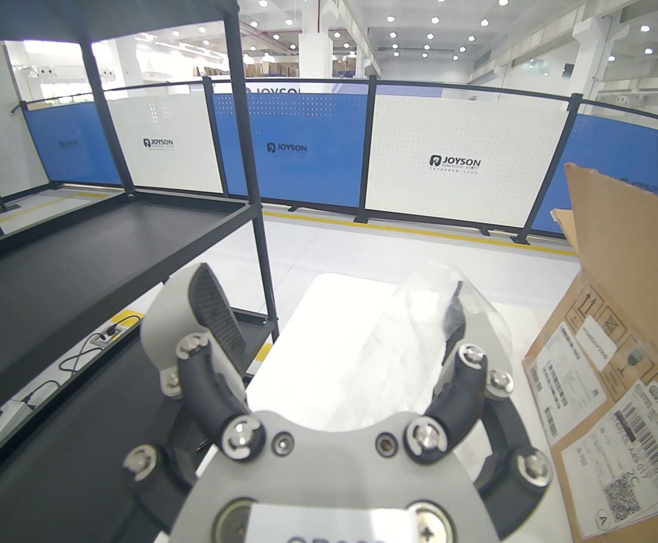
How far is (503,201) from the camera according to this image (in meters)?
2.105

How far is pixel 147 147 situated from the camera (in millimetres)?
2494

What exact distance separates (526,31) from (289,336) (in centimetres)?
609.7

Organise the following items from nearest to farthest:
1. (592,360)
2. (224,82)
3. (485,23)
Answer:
(592,360) < (224,82) < (485,23)

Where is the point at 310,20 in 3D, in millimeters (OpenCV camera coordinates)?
(-369, -3675, 3366)

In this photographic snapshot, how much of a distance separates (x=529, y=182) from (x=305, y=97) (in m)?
2.002

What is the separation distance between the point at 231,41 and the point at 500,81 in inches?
231.97

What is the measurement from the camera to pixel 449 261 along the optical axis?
1.853 metres

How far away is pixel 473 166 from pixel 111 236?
7.792ft

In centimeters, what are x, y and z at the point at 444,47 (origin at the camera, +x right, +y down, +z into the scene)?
(199.6, -411.6, 420.3)

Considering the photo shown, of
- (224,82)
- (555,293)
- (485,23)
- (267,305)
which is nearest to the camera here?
(267,305)

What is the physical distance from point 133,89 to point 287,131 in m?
1.673

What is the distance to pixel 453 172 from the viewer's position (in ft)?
6.818

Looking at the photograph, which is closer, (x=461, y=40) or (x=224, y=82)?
(x=224, y=82)

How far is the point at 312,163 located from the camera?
2275mm

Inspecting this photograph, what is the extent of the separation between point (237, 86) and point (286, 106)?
78.74 inches

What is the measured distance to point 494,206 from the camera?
2.143 meters

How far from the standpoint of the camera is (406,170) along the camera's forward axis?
2149mm

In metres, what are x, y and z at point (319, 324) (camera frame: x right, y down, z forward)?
(-0.024, 0.084, 0.393)

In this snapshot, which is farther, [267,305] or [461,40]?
[461,40]

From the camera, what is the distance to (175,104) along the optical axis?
2.222 metres

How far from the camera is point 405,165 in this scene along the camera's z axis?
2.129 m
